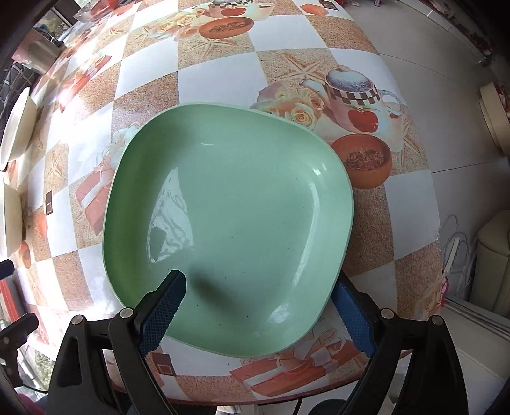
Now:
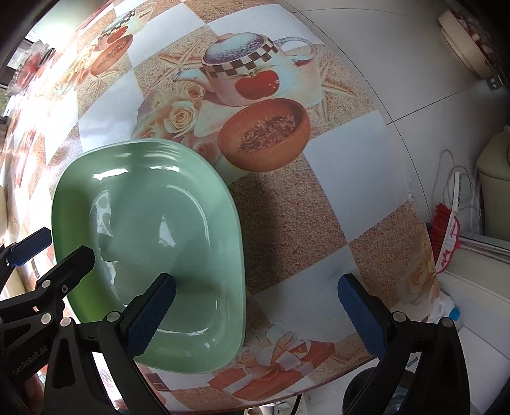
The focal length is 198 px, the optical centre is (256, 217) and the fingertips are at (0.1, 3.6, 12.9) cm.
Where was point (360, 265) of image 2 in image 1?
[397, 280]
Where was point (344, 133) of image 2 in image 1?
[410, 179]
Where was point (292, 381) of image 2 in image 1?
[315, 377]
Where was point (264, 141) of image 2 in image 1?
[362, 165]
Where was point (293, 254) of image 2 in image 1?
[359, 258]
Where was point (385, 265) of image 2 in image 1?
[412, 286]
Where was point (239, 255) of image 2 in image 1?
[344, 248]
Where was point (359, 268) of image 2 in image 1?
[396, 284]
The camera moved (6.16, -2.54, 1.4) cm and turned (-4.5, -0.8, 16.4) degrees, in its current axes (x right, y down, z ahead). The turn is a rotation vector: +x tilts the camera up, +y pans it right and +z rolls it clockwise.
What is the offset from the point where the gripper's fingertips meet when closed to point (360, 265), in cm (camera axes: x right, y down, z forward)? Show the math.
In image 1: (397, 280)
Lens distortion: too large to triangulate
Depth ~ 12.0 cm
Right of the camera ~ 7.1 cm
Down from the camera ~ 3.2 cm
From the fingertips = (right, down, depth) - fingertips = (7.1, 3.2, 12.0) - (0.1, 3.6, 12.9) = (7.0, -0.4, -0.9) cm
Between the fingers? no
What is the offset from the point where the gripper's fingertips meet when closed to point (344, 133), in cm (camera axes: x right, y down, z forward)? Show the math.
In image 1: (410, 179)
Lens distortion: too large to triangulate
Depth ~ 11.0 cm
Right of the camera ~ 5.6 cm
Down from the camera ~ -5.4 cm
From the fingertips = (right, down, depth) - fingertips = (5.6, -5.4, 11.0) - (0.1, 3.6, 12.9) = (5.5, -9.0, -1.9) cm
Between the fingers? no
